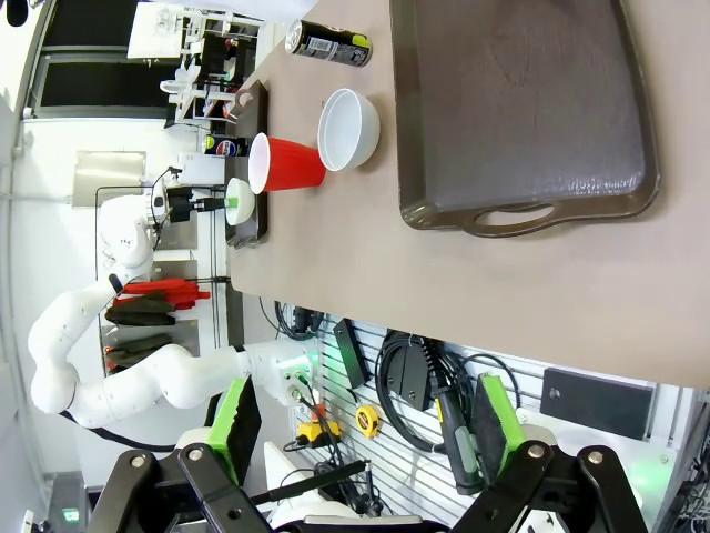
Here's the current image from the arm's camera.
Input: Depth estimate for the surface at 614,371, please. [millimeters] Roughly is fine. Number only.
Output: 276
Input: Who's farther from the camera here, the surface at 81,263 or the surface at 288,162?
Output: surface at 81,263
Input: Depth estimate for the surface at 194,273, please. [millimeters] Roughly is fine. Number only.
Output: 4364
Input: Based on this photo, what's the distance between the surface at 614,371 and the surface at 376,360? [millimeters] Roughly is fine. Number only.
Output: 531
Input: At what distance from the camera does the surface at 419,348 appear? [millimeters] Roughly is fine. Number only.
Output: 657
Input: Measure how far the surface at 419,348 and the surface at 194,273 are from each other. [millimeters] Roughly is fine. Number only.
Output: 4215
